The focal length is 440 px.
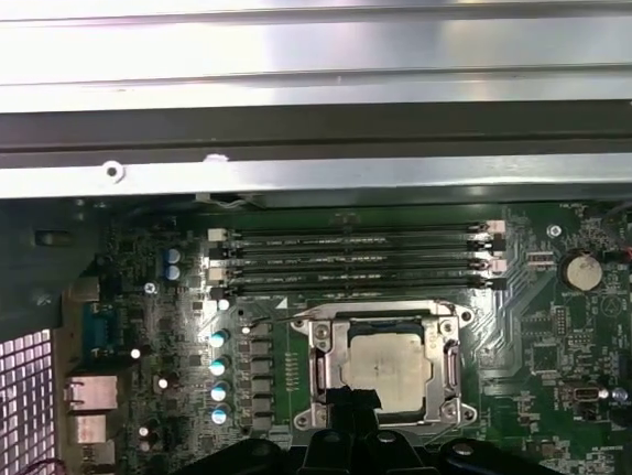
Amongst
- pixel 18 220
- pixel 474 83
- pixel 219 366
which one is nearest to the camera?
pixel 18 220

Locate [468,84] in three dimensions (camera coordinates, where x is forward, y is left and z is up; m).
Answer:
(0.276, -0.098, 0.098)

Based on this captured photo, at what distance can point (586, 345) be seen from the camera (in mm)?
247

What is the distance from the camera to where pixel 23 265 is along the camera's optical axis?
156 millimetres

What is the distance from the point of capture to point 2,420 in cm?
17.8

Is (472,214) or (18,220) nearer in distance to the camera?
(18,220)

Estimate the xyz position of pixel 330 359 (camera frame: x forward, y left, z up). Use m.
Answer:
(0.240, -0.008, -0.068)

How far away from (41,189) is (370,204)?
17.6 cm

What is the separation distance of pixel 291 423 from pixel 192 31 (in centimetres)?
24.7

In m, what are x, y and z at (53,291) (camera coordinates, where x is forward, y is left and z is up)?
(0.183, 0.110, -0.023)

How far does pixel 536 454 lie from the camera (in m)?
0.246

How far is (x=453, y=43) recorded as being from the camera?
0.908ft

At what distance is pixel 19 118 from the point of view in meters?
0.098

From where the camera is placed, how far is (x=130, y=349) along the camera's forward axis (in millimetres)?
248

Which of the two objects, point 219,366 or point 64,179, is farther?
point 219,366

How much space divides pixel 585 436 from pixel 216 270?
23.2cm

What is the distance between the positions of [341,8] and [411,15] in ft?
0.147

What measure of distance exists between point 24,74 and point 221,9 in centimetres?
13.2

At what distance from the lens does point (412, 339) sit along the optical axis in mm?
240

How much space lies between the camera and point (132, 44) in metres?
0.278

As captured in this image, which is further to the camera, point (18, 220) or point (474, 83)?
point (474, 83)

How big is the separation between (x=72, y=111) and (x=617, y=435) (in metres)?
0.309

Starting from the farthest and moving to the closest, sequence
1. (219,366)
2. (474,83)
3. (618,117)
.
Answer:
(474,83)
(219,366)
(618,117)
